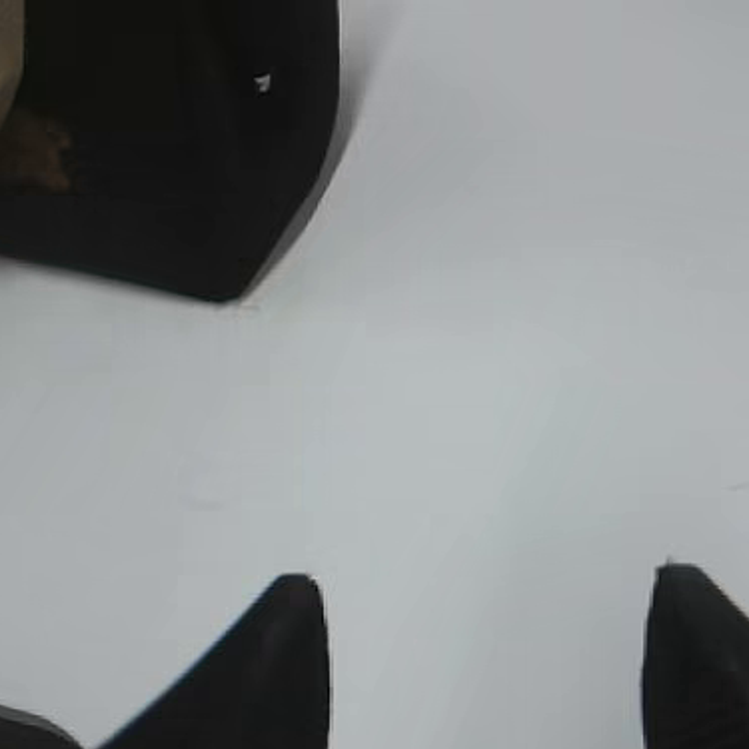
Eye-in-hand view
Operator: For the TCP to reach the bag seen at (158, 150), what translation is needed in the TCP frame?
Robot: 12.2 cm to the left, 1.9 cm up and 29.4 cm forward.
